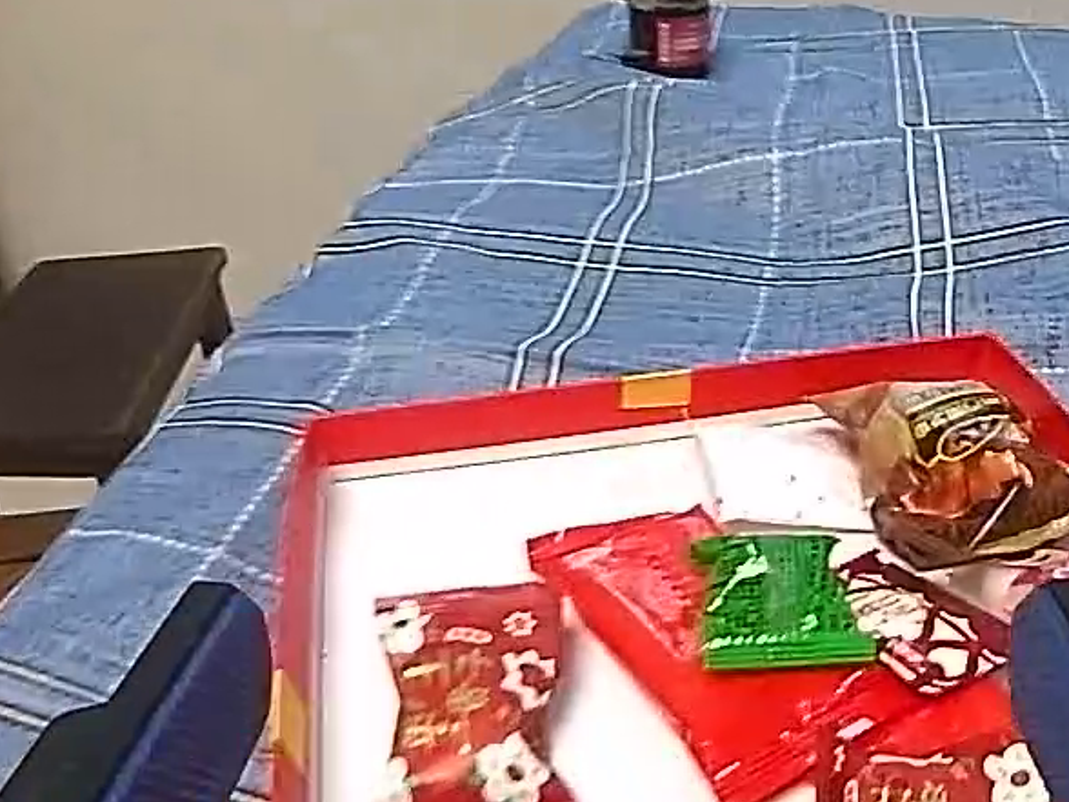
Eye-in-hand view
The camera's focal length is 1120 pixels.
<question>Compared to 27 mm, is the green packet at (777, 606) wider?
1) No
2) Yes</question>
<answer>2) Yes</answer>
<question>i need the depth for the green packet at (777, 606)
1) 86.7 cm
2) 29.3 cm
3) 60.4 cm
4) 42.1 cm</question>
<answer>2) 29.3 cm</answer>
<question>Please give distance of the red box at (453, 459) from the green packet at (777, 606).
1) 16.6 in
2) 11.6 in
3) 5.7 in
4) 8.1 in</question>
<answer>3) 5.7 in</answer>
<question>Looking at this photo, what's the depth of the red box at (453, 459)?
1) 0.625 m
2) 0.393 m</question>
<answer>2) 0.393 m</answer>
